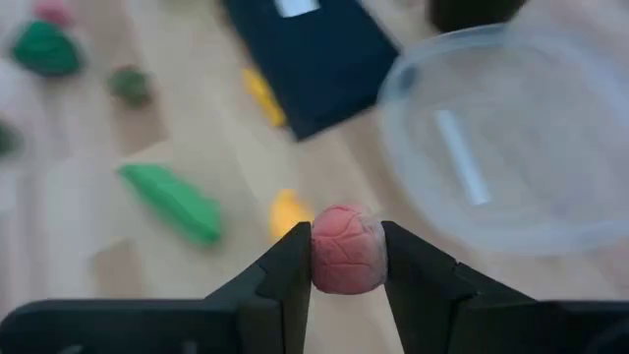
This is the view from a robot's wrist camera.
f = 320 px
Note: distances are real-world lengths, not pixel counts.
If I drew a straight line from pixel (x=86, y=114) to pixel (x=568, y=38), how long would it be? A rough figure will do.
47 centimeters

If I'm looking through this camera, how far away is pixel (x=566, y=93)? A rough figure will do.
28 centimeters

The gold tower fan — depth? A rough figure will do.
There isn't a gold tower fan in this view.

Estimate the true distance between pixel (x=233, y=103) and the small pinkish-red berry seen at (x=346, y=249). A rough figure will do.
24 centimeters

